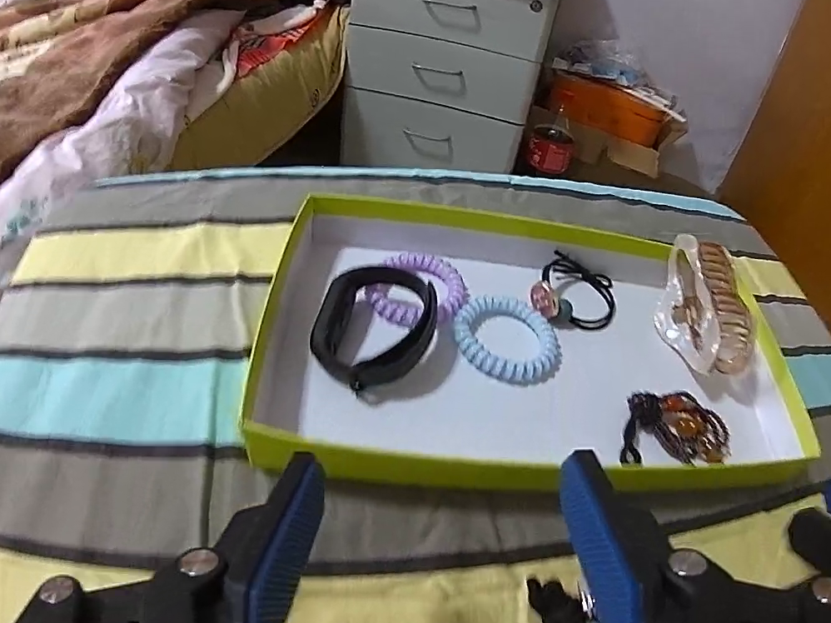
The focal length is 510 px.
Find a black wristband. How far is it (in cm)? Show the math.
Pixel: (399, 359)
Endpoints: (321, 305), (425, 350)
Apparent size = sqrt((425 - 321)**2 + (350 - 305)**2) = 113 px
True size ~ 5.3 cm
Distance = focal length * true size / apparent size = 510 * 5.3 / 113 = 23.9 cm
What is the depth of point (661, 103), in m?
1.11
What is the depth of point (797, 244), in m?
0.84
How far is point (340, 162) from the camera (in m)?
1.11
